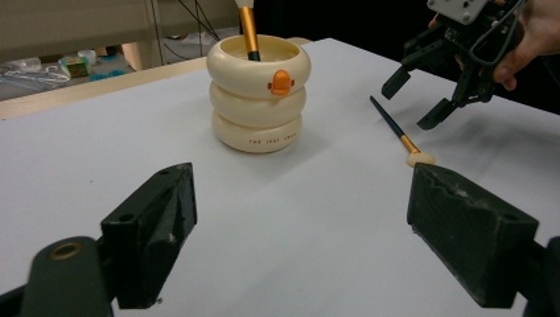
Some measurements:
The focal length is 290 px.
How long would a straight line from pixel <416, 270> to pixel <443, 276> be? Use mm. No need to be exact. Write numbers in words.
Twenty millimetres.
Find the depth of pixel <511, 268>. Use mm. No need to be exact. Write numbers in words.
Sixty-five millimetres.
How far is pixel <381, 112> from me, looking through this camera? Use mm. No need to be exact. Write numbers in words.
Four hundred three millimetres.
Find which of pixel <414, 246> and pixel <234, 130> lies farther from the camera.
Pixel <234, 130>.
What is the distance between the camera and pixel <234, 62>? Use mm. No need to be exact. Write numbers in words.
Two hundred fifty-two millimetres.
distance from camera to pixel <416, 270>? Use mm. No need to be exact. Write numbers in words.
Two hundred nineteen millimetres.
Depth to pixel <443, 276>, please. Use mm. No need to be exact. Write numbers in words.
Two hundred sixteen millimetres.
I'm wondering how far pixel <414, 246> is from pixel <234, 62>. Use mm. No need to be exact. Write numbers in words.
Two hundred eighteen millimetres.
